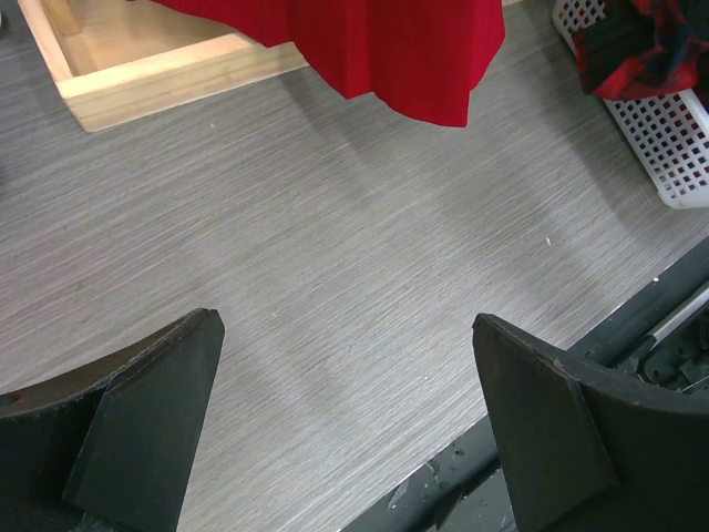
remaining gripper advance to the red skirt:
8.2 inches.
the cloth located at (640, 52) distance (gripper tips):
15.7 inches.
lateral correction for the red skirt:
Right.
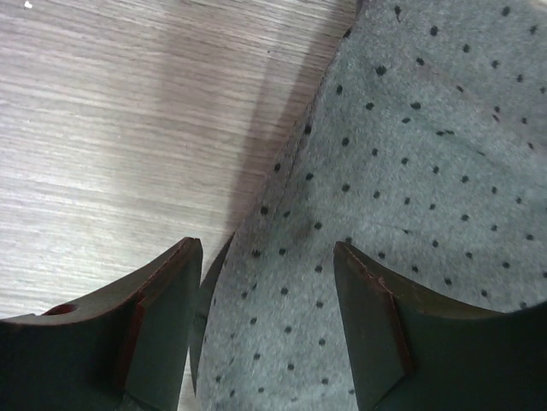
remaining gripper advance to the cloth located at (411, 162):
2.1 inches.
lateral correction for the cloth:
Right.
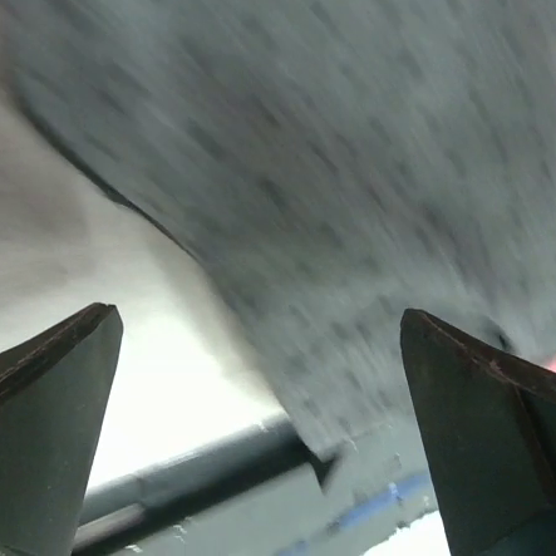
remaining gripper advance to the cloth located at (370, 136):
3.5 inches.
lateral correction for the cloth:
Right.
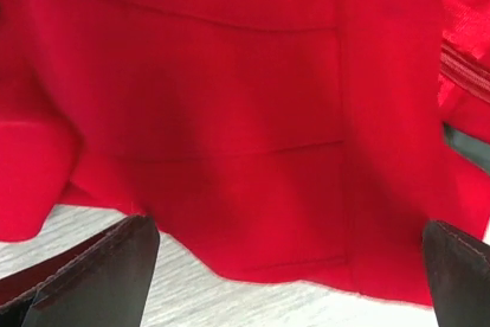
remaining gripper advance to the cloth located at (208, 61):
1.8 inches.
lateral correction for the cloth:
Left.
